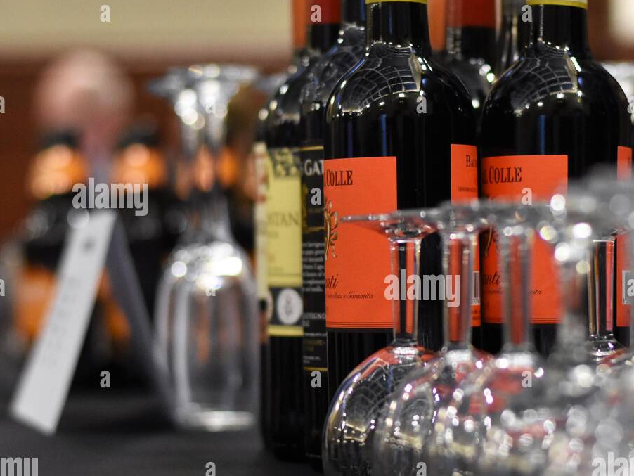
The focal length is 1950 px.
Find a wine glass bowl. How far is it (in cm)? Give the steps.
Position in the image: (206, 269)
Endpoints: (202, 67), (209, 428)
Span in pixels = sqrt((209 - 202)**2 + (428 - 67)**2) = 361 px
Physical span ~ 19.3 cm
Depth = focal length * physical span / span in pixels = 1950 * 19.3 / 361 = 104.3 cm
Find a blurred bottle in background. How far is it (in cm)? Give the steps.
Position in the image: (48, 253)
Endpoints: (42, 138), (83, 382)
Span in pixels = sqrt((83 - 42)**2 + (382 - 138)**2) = 247 px
Physical span ~ 17.3 cm
Depth = focal length * physical span / span in pixels = 1950 * 17.3 / 247 = 136.6 cm
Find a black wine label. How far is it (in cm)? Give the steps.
Position in the image: (313, 266)
Endpoints: (313, 145), (315, 387)
Span in pixels = sqrt((315 - 313)**2 + (387 - 145)**2) = 242 px
Physical span ~ 10.0 cm
Depth = focal length * physical span / span in pixels = 1950 * 10.0 / 242 = 80.6 cm
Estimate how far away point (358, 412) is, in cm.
70.0
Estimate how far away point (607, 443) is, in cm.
58.6
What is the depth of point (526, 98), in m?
0.731
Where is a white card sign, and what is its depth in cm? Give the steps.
Position in the image: (63, 326)
Endpoints: (32, 427), (102, 211)
Span in pixels = sqrt((102 - 32)**2 + (427 - 211)**2) = 227 px
Physical span ~ 11.3 cm
Depth = focal length * physical span / span in pixels = 1950 * 11.3 / 227 = 97.1 cm
